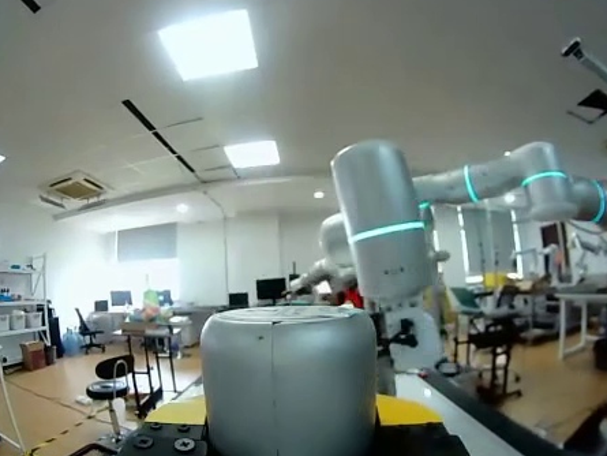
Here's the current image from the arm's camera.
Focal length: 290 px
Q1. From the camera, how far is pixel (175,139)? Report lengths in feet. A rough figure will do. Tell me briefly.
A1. Maybe 9 ft.

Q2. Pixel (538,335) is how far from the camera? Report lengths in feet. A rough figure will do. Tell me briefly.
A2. Looks like 9 ft.

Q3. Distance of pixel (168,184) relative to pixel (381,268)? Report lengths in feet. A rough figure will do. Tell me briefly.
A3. They're about 14 ft apart.

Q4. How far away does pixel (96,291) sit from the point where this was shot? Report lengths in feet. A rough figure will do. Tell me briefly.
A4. Its depth is about 15 ft.

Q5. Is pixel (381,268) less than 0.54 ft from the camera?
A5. no

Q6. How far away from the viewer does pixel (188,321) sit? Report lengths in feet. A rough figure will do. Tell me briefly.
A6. Roughly 8 ft from the viewpoint.

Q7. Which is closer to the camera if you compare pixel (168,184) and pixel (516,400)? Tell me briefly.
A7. Pixel (516,400) is nearer.

